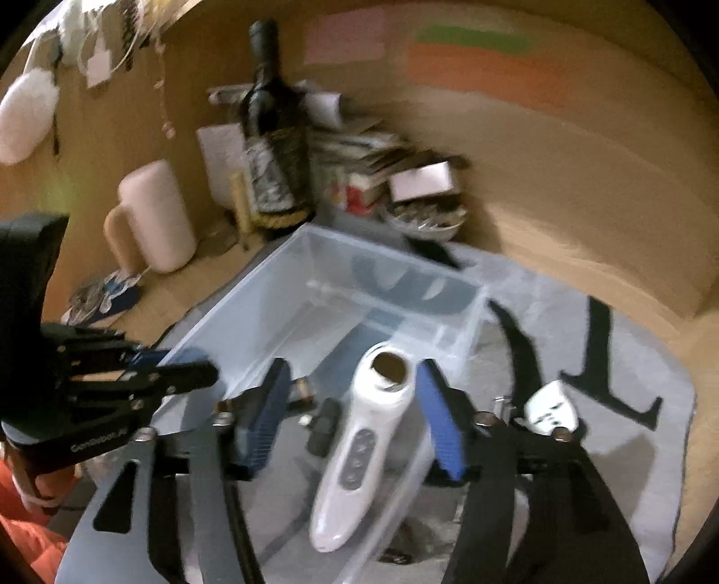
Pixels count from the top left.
[request] Estimate the distance that separates the surface at [518, 295] and the surface at [357, 509].
(a) 13 centimetres
(b) 27 centimetres
[reply] b
[request] Estimate the distance that separates the surface at [375, 240] and the surface at [213, 123].
(a) 14 centimetres
(b) 22 centimetres
(c) 32 centimetres
(d) 10 centimetres
[reply] c
[request] Estimate the distance that separates the surface at [316, 493] and the surface at [438, 407].
(a) 8 centimetres
(b) 12 centimetres
[reply] b
[request] Estimate the distance from the camera to the surface at [518, 295].
(a) 56 centimetres
(b) 27 centimetres
(c) 19 centimetres
(d) 39 centimetres
[reply] b
[request] Estimate the distance from the camera to the surface at [438, 407].
(a) 9 centimetres
(b) 19 centimetres
[reply] a
[request] Hey, which is nearer the camera, the surface at [357, 509] or the surface at [316, 493]?
(a) the surface at [357, 509]
(b) the surface at [316, 493]
[reply] a
[request] Distance from camera to the surface at [375, 240]: does it exceed 54 centimetres?
(a) No
(b) Yes
[reply] a
[request] What's the front-to-back distance from the surface at [410, 514] to the surface at [213, 123], relative to the camera?
(a) 34 centimetres
(b) 19 centimetres
[reply] b
